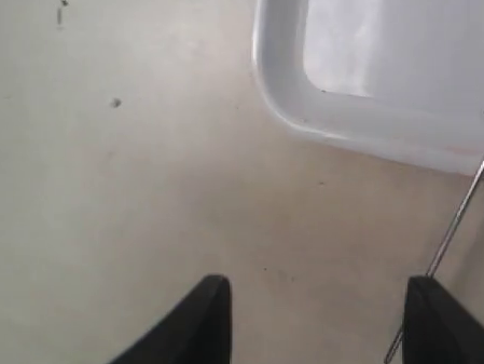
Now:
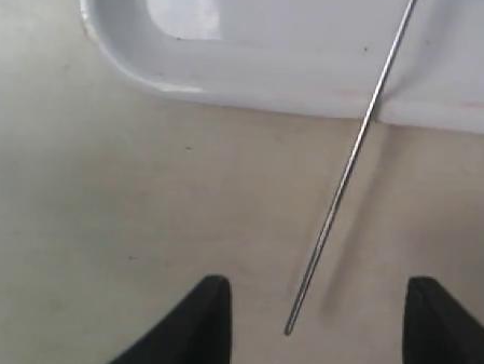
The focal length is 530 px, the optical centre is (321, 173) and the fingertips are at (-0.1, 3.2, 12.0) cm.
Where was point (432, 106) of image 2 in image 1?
out of view
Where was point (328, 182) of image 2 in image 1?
[437, 230]
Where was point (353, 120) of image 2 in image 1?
[465, 177]
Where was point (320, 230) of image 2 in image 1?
[426, 271]
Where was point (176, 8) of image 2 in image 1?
[325, 66]
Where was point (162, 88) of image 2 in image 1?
[306, 132]
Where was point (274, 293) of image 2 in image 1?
[381, 324]
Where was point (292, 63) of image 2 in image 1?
[417, 120]
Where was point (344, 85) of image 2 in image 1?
[461, 144]
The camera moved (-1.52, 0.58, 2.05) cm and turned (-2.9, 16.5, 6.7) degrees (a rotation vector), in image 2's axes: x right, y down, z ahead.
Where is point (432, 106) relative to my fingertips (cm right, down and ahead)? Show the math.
Same point in image 1: out of view, so can't triangulate
Estimated depth ≈ 16.3 cm
Right of the camera = (x − centre x) × depth ÷ focal length = (432 − 321) × 16.3 ÷ 530 = 3.4 cm
Down from the camera = (y − centre y) × depth ÷ focal length = (106 − 173) × 16.3 ÷ 530 = -2.1 cm
Offset = (right, down, depth) − fingertips = (3.4, -2.1, 16.3) − (-0.1, 3.2, 12.0) = (3.5, -5.3, 4.3) cm
If I closed now, would that point be between the fingertips? no
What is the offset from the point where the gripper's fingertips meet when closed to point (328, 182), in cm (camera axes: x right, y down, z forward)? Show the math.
Same point in image 1: (437, 230)
Lens distortion: small
Corrected for the turn = (437, 230) rotated by (2.9, -16.5, -6.7) degrees = (287, 197)
Disparity in x = 287 − 328 = -41 px
Pixels from centre = 287 − 321 = -34 px
Depth = (focal length × move right − pixels from centre × move ahead) ÷ disparity = (530 × (-1.52) − (-34) × 2.05) ÷ (-41) = (-805.6 − (-69.7)) ÷ (-41) = -735.9 ÷ (-41) = 17.9 cm
Right of the camera = (x − centre x) × depth ÷ focal length = (328 − 321) × 17.9 ÷ 530 = 0.2 cm
Down from the camera = (y − centre y) × depth ÷ focal length = (182 − 173) × 17.9 ÷ 530 = 0.3 cm
Offset = (right, down, depth) − fingertips = (0.2, 0.3, 17.9) − (-0.1, 3.2, 12.0) = (0.3, -2.9, 5.9) cm
If I closed now, would that point be between the fingertips? no
